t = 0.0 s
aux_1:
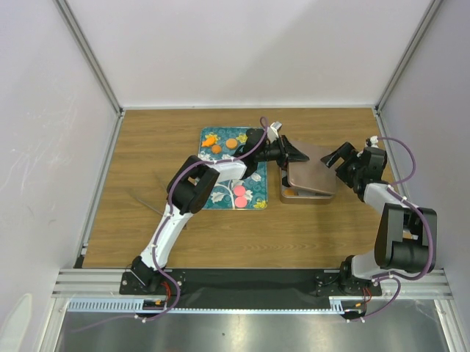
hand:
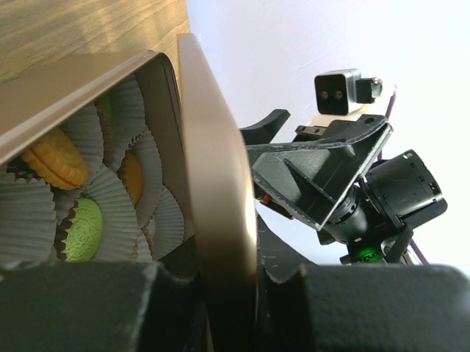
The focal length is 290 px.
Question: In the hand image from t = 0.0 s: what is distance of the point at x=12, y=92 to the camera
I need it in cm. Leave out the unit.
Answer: 11.6

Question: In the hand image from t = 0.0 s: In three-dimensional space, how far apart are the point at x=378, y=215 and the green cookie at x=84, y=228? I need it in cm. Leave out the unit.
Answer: 26.1

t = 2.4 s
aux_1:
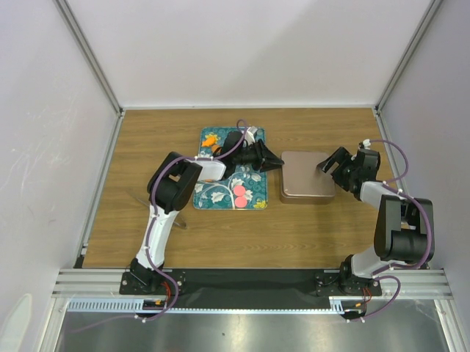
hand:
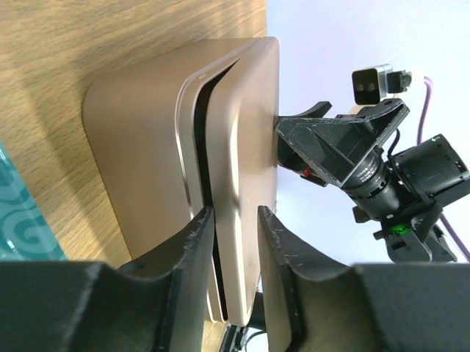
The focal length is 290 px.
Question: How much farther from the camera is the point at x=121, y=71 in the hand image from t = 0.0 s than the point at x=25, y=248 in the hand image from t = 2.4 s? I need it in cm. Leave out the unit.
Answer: 2.0

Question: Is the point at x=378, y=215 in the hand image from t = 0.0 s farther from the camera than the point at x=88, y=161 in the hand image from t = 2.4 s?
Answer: Yes.

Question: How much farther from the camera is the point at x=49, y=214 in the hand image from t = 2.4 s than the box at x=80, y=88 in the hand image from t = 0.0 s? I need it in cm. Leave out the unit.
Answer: 2.2

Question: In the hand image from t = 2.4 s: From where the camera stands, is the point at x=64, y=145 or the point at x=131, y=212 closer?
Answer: point at x=64, y=145

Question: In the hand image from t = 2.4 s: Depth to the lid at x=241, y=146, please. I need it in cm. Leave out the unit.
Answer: 14.0

